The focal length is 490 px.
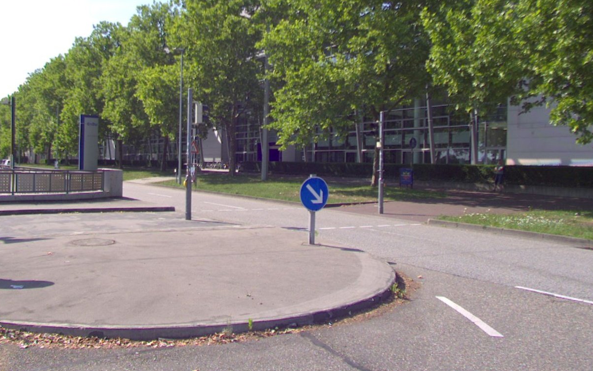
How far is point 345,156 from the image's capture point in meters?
57.4

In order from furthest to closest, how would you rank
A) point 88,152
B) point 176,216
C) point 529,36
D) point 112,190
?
1. point 88,152
2. point 112,190
3. point 529,36
4. point 176,216

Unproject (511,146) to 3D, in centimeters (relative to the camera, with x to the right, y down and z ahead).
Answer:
(1655, -309, 4155)

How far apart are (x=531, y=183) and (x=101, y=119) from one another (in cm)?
4278

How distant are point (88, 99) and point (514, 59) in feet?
155

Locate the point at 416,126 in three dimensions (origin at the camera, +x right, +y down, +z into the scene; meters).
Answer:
(12.07, -5.89, 52.73)

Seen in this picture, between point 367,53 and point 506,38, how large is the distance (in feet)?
21.4

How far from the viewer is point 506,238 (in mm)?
13041

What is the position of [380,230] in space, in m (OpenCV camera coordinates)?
(2.12, 1.12, 13.42)

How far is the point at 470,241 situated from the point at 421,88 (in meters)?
13.2

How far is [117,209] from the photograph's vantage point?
14.5m

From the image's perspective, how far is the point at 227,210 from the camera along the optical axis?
1763 cm

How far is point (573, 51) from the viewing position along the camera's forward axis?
15329mm

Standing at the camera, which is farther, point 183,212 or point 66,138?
point 66,138

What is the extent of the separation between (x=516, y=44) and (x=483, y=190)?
1460 cm

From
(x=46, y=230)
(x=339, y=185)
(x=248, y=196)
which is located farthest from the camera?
(x=339, y=185)

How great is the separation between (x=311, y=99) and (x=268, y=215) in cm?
1215

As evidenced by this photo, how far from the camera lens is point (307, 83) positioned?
23529 mm

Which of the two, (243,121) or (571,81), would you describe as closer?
(571,81)

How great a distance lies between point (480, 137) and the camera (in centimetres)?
4429

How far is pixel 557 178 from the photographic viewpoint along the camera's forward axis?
27901 mm

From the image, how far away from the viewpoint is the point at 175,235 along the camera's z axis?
9237mm

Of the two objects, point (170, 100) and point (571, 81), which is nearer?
point (571, 81)
